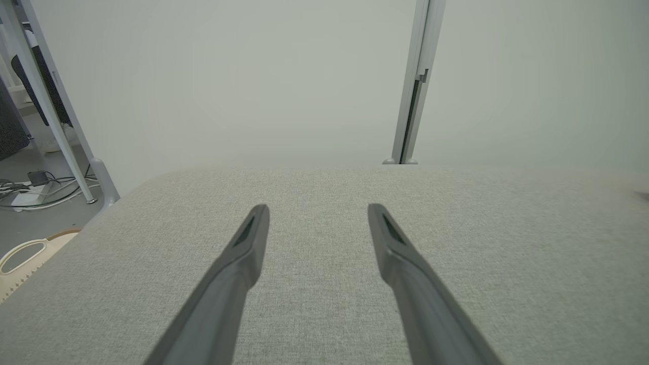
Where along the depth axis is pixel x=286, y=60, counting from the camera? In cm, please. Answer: ~65.1 cm
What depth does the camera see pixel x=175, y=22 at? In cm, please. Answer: ~59.8 cm
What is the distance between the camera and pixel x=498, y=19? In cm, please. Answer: ~59.8 cm
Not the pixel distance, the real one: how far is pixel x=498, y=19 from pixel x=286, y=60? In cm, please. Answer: ~54.9 cm
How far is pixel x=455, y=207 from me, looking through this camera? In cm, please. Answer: ~32.9 cm
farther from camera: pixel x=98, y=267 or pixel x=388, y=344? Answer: pixel x=98, y=267
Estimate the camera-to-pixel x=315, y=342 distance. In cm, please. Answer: ~18.5 cm
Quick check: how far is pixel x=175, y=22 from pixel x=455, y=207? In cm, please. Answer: ~75.8 cm
